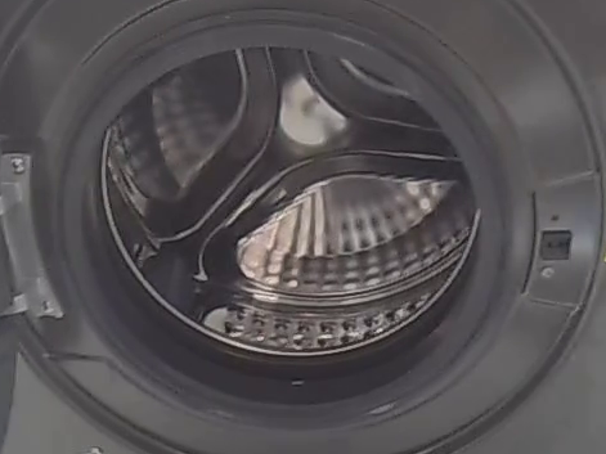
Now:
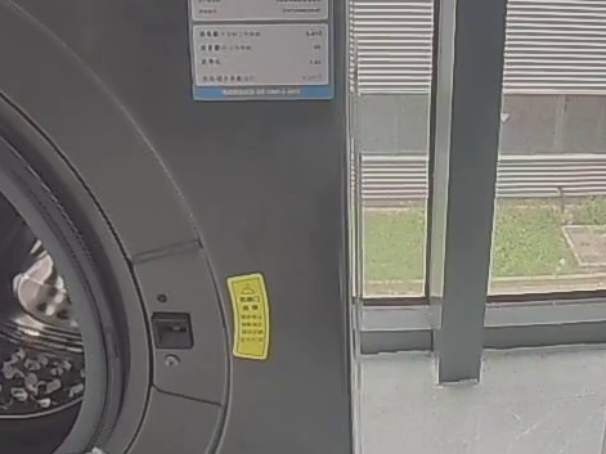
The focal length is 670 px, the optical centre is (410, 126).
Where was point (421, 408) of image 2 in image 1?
hidden
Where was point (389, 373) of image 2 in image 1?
hidden
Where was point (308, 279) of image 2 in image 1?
out of view
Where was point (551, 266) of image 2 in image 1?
out of view
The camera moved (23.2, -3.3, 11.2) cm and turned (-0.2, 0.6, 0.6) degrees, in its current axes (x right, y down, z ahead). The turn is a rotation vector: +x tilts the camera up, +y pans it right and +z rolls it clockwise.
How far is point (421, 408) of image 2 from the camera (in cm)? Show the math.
Match in image 1: hidden, so can't triangulate
Depth: about 94.8 cm
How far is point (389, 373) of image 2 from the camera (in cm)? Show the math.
Match in image 1: hidden, so can't triangulate
Depth: about 102.6 cm
